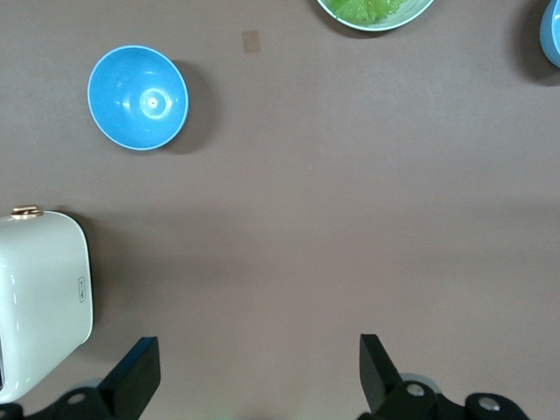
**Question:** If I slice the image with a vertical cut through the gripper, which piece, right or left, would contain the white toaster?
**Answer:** Left

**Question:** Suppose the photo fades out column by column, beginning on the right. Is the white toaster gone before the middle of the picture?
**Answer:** No

